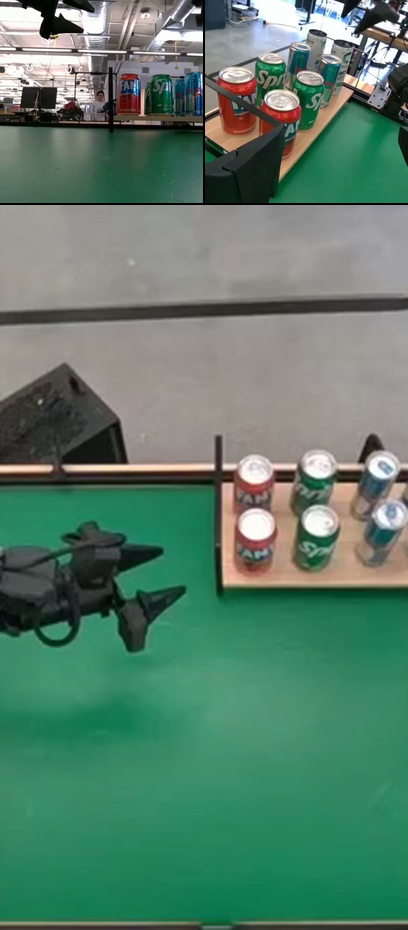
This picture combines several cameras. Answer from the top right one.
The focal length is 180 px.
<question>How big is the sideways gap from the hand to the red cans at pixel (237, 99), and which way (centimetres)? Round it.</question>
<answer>left by 13</answer>
